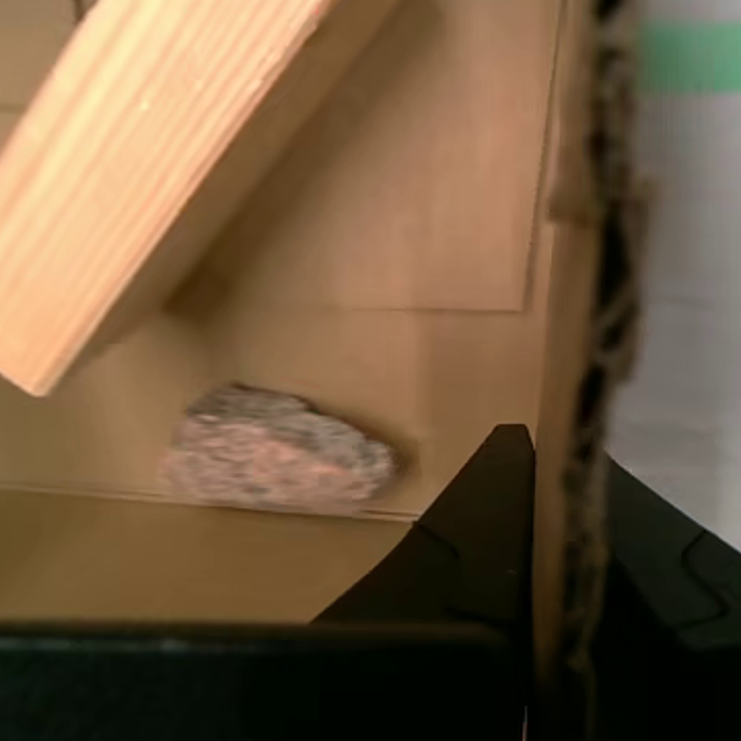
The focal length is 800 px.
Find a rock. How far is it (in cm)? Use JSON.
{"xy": [252, 445], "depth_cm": 22.4}
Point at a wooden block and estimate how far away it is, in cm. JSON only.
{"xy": [241, 1], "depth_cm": 15.5}
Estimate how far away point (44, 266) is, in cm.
17.4
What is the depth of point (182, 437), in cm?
22.8
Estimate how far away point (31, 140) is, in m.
0.17
